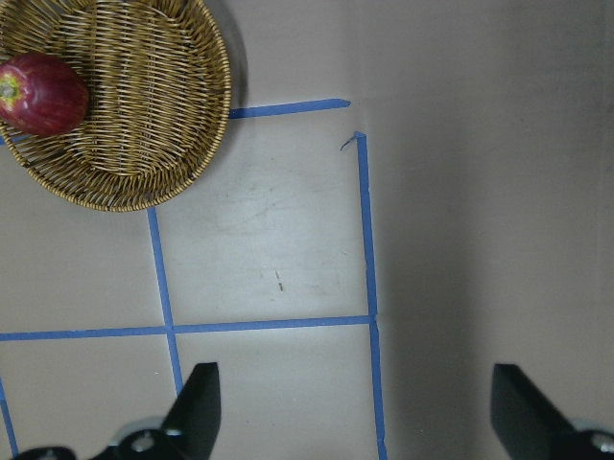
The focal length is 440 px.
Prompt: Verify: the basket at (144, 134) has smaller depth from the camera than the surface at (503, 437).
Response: no

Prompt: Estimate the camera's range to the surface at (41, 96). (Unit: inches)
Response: approximately 15.7 inches

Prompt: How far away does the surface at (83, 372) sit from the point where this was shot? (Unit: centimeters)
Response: approximately 53.5 centimeters

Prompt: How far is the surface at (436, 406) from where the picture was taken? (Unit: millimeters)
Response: approximately 505 millimeters

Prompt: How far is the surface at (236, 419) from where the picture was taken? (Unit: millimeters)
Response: approximately 530 millimeters

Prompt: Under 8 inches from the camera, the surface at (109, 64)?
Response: no

